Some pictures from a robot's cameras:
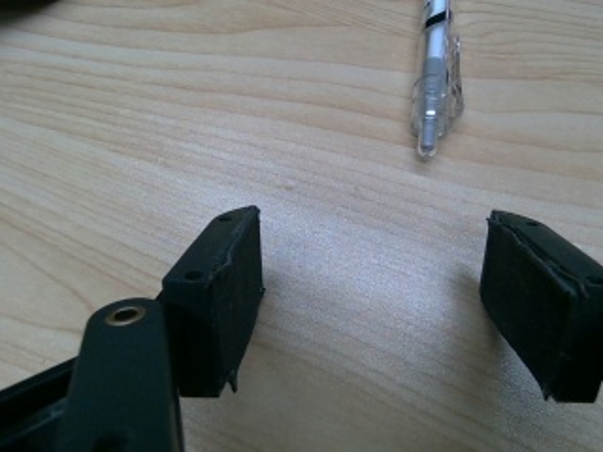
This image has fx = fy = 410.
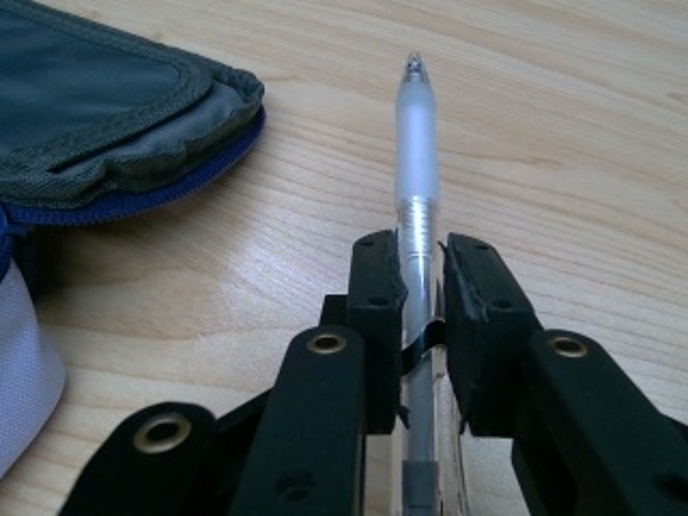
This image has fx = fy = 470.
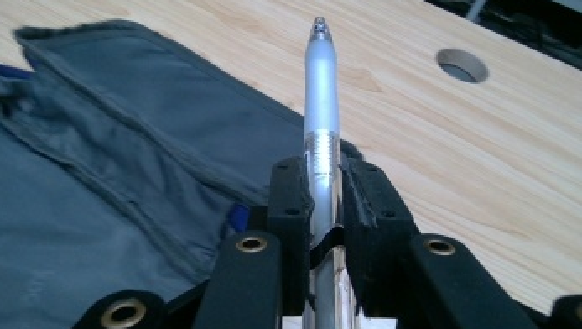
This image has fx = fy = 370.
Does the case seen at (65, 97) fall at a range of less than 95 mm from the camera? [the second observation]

No

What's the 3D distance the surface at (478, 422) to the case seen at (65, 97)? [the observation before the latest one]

Somewhere around 152 mm.

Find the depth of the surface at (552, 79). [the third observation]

That's 343 mm.

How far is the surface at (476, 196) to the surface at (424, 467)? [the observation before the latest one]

Around 108 mm.

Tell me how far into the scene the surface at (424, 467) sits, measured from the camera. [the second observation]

The depth is 85 mm.

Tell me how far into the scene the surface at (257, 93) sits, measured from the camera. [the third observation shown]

It's about 255 mm away.

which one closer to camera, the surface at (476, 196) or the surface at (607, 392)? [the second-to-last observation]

the surface at (607, 392)

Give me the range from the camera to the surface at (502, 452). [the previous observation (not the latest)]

Around 125 mm.

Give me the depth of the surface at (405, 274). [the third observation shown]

Roughly 74 mm.

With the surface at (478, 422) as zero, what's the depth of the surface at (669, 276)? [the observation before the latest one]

That's about 72 mm.

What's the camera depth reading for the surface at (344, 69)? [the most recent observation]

Looks like 305 mm.

